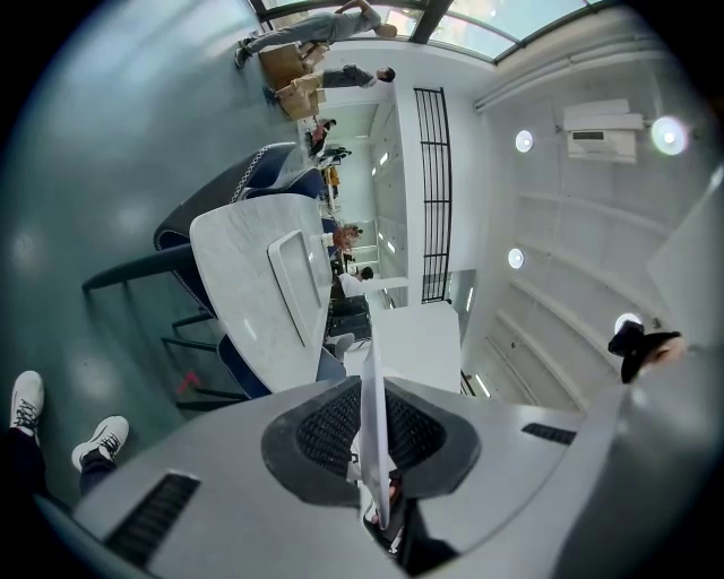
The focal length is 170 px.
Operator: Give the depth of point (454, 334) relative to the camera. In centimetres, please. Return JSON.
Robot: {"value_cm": 380.0}
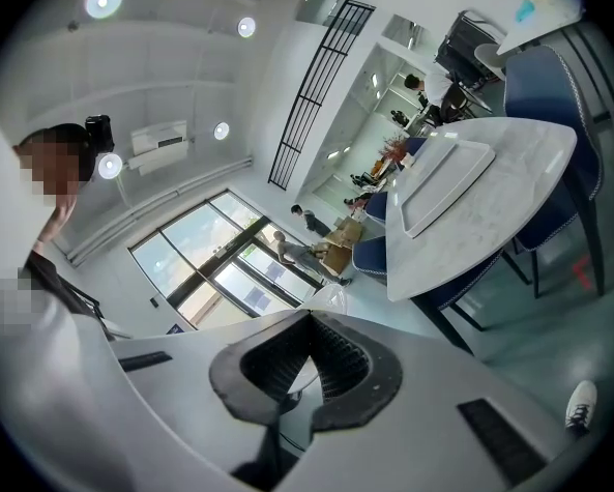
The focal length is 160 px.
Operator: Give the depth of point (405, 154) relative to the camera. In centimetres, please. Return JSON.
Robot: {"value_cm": 86.4}
